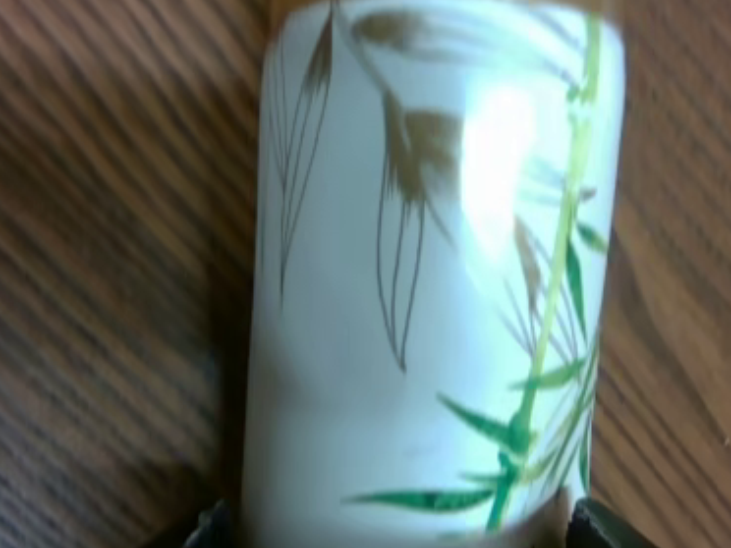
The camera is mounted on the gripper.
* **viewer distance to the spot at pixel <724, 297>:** 136 mm
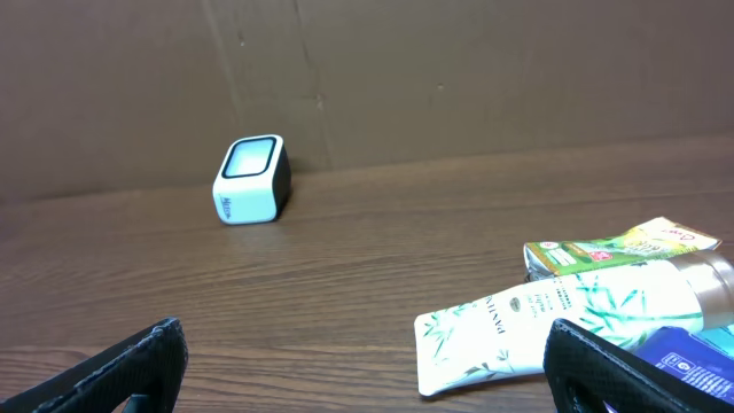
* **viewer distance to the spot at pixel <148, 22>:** 578 mm
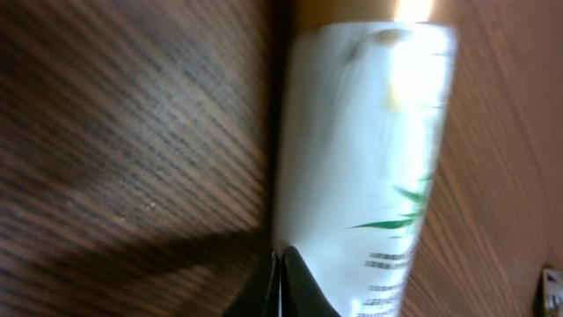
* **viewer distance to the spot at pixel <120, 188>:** 81 mm
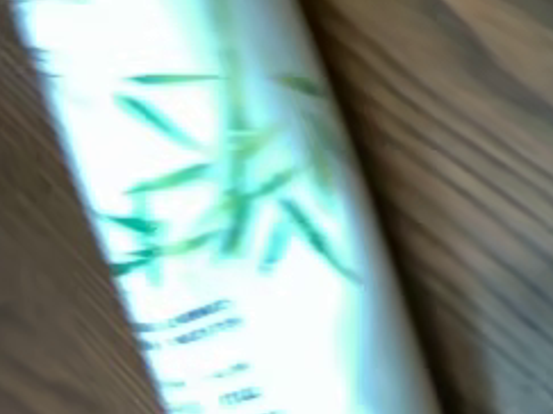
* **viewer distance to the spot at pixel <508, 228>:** 139 mm
